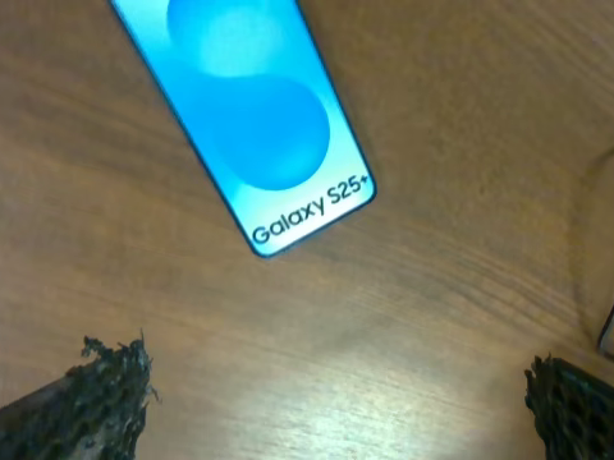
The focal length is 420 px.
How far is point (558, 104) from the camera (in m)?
0.272
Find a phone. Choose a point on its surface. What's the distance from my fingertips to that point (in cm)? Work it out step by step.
Where the fingertips would meet: at (343, 377), depth ≈ 9.5 cm
Phone: at (244, 122), depth ≈ 19.8 cm
Ahead = object depth - fingertip depth = 19.8 - 9.5 = 10.3 cm
Right of the fingertips ≈ -4.8 cm
Down from the fingertips ≈ -8.6 cm
Distance = √(ahead² + right² + down²) = √(10.3² + (-4.8)² + (-8.6)²) = 14.3 cm
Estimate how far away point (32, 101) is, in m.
0.175
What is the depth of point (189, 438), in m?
0.229
